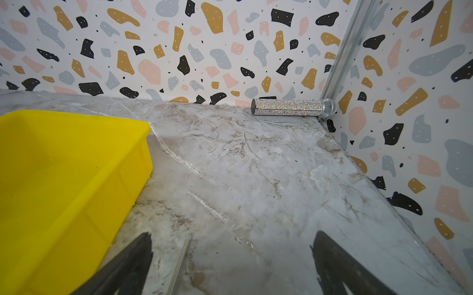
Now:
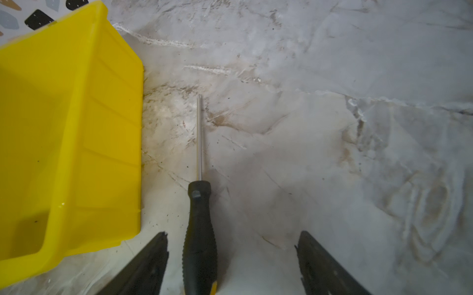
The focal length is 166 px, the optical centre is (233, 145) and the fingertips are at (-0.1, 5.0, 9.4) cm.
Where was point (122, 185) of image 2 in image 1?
out of view
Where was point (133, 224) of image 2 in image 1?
out of view
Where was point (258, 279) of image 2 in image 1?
out of view
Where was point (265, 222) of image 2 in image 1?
out of view
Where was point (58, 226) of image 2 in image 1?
out of view
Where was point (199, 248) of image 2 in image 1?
out of view
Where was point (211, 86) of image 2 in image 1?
[205, 229]
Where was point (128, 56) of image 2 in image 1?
[143, 165]
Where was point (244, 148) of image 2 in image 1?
out of view
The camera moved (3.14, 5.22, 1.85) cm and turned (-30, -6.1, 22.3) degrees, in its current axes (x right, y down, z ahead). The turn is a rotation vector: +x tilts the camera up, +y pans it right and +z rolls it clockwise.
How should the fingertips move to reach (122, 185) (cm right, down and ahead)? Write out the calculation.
Same point in image 1: out of view, so can't triangulate
Depth ≈ 15.4 cm
Right of the camera ≈ -10.2 cm
Down from the camera ≈ 3.4 cm
Offset = (right, down, depth) − fingertips = (-10.2, 3.4, 15.4) − (-0.1, 5.0, 9.4) = (-10.1, -1.6, 6.0) cm
Between the fingers? no
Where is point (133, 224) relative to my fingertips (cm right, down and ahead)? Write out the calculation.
Same point in image 1: out of view, so can't triangulate
Depth ≈ 15.4 cm
Right of the camera ≈ -9.2 cm
Down from the camera ≈ 6.9 cm
Offset = (right, down, depth) − fingertips = (-9.2, 6.9, 15.4) − (-0.1, 5.0, 9.4) = (-9.1, 1.9, 6.0) cm
Between the fingers? no
